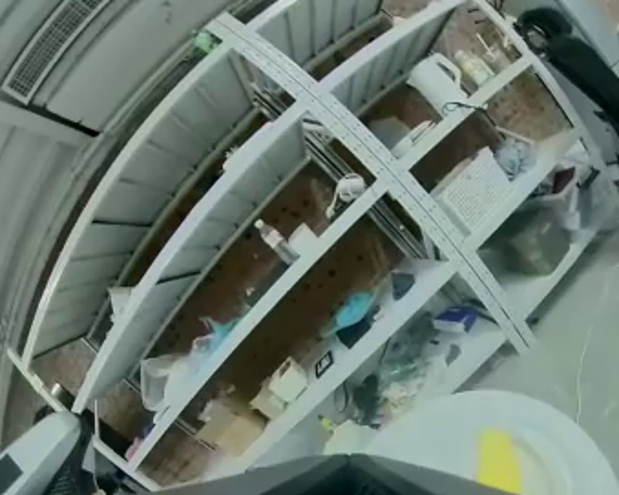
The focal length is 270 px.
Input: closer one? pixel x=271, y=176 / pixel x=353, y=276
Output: pixel x=271, y=176
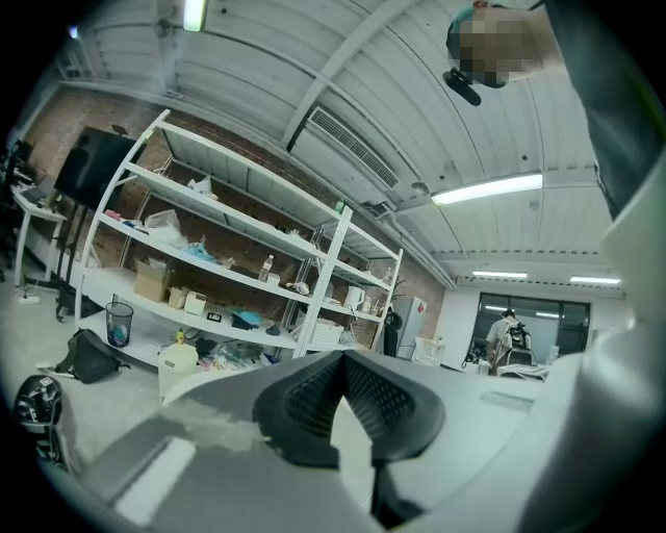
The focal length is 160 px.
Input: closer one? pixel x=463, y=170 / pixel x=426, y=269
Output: pixel x=463, y=170
